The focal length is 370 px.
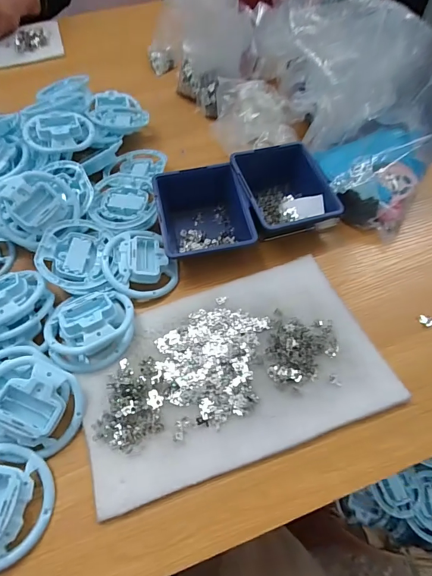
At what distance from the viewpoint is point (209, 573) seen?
17.44 inches

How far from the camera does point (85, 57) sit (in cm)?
83.4

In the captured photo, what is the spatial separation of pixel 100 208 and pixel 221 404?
32.2cm

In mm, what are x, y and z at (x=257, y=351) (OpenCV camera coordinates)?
(48, 74, 429)

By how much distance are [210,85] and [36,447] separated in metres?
0.623

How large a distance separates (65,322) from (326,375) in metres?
0.300

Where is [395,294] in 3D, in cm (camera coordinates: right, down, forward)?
(22.6, 0.8, 47.4)

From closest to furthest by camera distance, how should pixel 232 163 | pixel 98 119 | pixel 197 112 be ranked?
pixel 232 163 → pixel 98 119 → pixel 197 112

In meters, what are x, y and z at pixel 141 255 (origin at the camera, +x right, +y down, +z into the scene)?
(-0.099, -0.043, 0.491)

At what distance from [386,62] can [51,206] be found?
47.8cm

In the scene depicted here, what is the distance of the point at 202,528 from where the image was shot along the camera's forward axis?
13.34 inches

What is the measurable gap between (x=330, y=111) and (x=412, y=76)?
10.7cm

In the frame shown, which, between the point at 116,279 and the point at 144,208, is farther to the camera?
the point at 144,208

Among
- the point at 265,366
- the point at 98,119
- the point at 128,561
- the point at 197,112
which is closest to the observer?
the point at 128,561

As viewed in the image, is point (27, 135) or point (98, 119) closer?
point (27, 135)

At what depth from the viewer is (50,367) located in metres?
0.390

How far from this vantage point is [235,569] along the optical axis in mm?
422

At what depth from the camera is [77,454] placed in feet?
1.235

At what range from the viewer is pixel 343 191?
537 mm

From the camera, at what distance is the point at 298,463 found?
36.6 cm

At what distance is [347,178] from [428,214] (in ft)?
0.423

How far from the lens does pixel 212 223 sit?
0.552 meters

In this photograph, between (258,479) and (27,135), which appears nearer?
(258,479)
